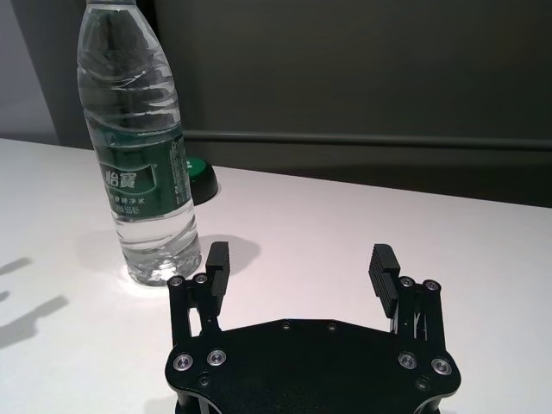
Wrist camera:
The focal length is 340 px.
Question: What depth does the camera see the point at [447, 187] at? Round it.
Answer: 87 centimeters

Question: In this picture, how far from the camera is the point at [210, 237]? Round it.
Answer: 34 centimeters

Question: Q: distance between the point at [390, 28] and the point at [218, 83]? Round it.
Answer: 42 centimeters

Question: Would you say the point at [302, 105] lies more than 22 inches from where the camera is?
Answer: yes

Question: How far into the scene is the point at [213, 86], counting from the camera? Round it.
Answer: 86 centimeters

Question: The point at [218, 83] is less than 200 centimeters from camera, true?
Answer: yes

